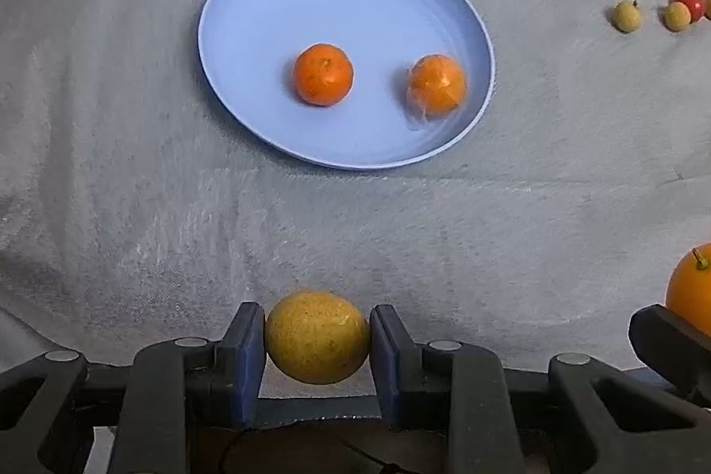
Does the yellow-green round fruit at (317, 333) fail to be farther from the lens than the small orange tangerine at (436, 79)? -> yes
Would moving the small orange tangerine at (436, 79) leftward in the camera view bring it horizontally closer to the yellow-green round fruit at (317, 333)? -> yes
